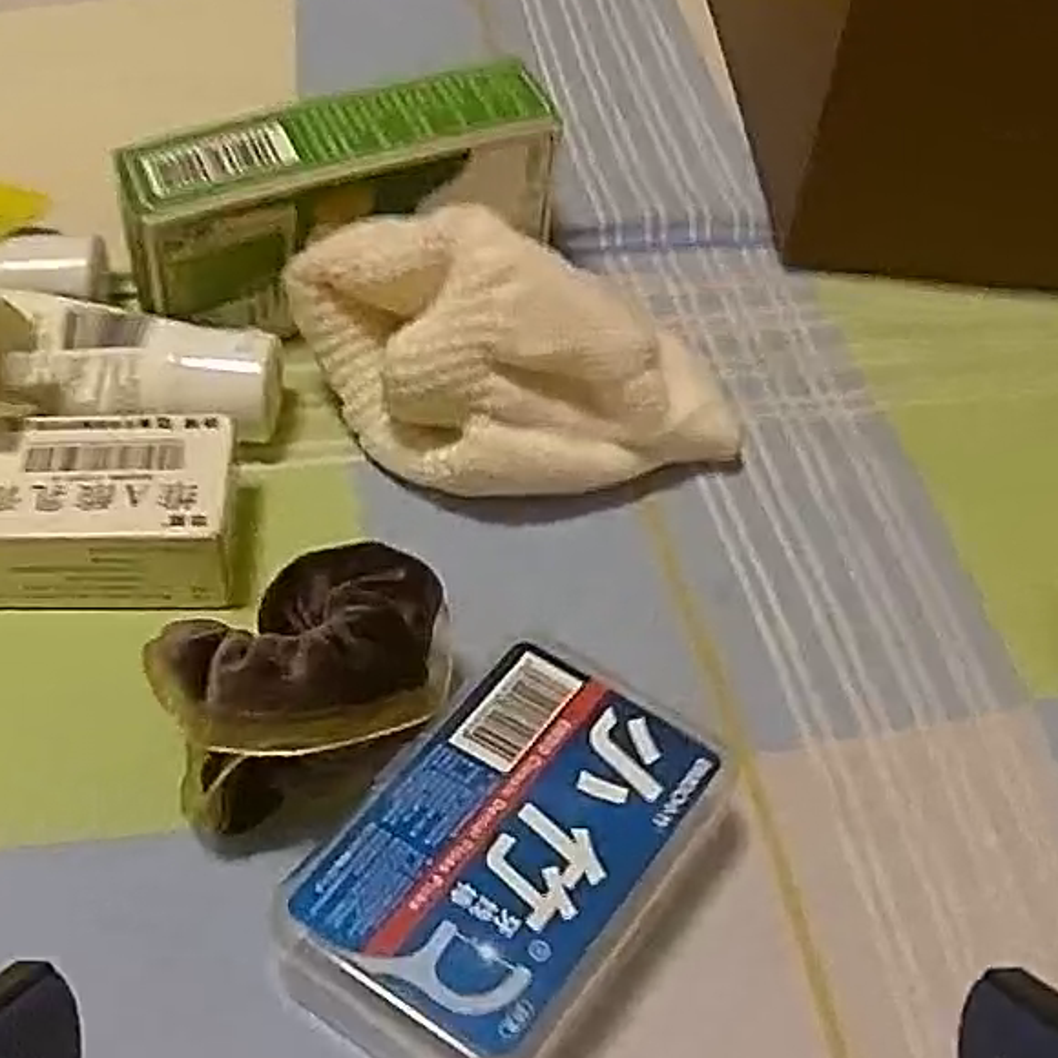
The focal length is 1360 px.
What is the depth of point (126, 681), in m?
0.298
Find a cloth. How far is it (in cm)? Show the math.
Pixel: (487, 367)
Edge pixels: (491, 210), (533, 495)
Size in the image = √((533 − 491)² + (495 − 210)²) = 288 px
Real size ≈ 6.9 cm
Distance = focal length × real size ÷ size in the image = 1360 × 6.9 ÷ 288 = 32.6 cm
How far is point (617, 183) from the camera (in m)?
0.416
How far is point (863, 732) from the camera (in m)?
0.307
